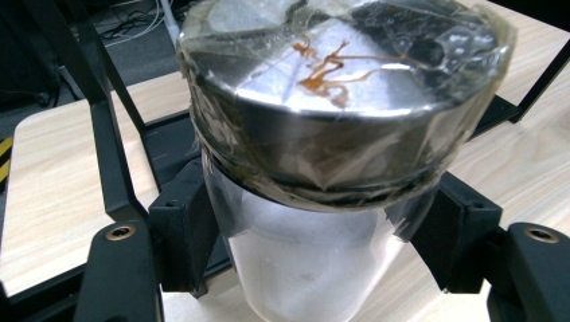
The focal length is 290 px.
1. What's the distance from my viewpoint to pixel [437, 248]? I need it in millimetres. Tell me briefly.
82 mm or so.
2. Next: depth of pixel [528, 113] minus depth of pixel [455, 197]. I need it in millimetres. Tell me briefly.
About 254 mm further away.
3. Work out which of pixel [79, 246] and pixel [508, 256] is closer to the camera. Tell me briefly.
Pixel [508, 256] sits closer.
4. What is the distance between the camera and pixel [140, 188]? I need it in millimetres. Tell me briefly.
I'd estimate 283 mm.
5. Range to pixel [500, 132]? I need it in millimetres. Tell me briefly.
Around 313 mm.
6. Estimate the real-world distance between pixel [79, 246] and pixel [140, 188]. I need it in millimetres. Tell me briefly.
Roughly 70 mm.
